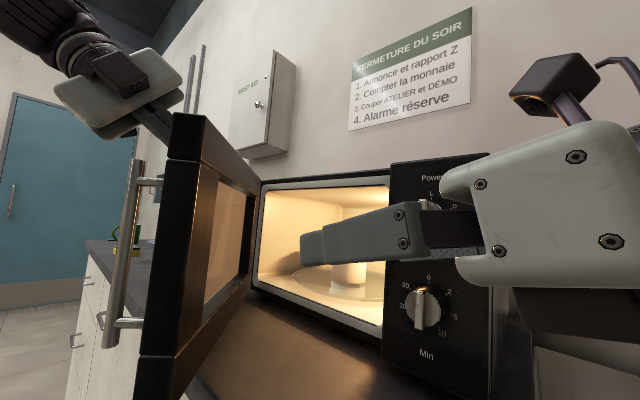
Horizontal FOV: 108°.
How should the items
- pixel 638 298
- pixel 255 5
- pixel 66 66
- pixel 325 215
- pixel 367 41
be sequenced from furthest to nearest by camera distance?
pixel 255 5 > pixel 367 41 > pixel 325 215 > pixel 66 66 > pixel 638 298

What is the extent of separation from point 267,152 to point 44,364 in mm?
2073

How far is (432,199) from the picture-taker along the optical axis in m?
0.28

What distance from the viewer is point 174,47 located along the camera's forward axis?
2.87 m

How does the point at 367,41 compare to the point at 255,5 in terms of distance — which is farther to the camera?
the point at 255,5

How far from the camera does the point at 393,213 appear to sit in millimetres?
103

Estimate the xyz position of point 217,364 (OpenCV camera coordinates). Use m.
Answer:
(-0.124, 0.198, 0.282)

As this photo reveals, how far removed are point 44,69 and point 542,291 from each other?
399.9cm

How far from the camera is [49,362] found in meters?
1.57

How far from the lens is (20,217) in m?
2.30

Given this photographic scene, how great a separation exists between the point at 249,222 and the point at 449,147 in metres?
0.60

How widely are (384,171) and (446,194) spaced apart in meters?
0.26

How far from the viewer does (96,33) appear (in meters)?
0.25

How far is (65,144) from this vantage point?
8.281 feet

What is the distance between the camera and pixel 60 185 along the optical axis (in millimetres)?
2496

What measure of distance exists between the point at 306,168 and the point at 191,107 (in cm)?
176.4

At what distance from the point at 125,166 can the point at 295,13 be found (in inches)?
112.53

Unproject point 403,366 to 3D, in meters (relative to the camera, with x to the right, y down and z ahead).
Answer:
(0.098, 0.195, 0.275)

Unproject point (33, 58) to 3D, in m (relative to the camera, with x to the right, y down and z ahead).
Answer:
(-2.898, -1.431, 2.367)

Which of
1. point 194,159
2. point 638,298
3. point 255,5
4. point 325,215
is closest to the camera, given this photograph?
point 638,298

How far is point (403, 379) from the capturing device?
0.28 metres

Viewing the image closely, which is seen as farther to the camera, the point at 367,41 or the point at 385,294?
the point at 367,41

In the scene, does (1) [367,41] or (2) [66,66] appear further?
(1) [367,41]
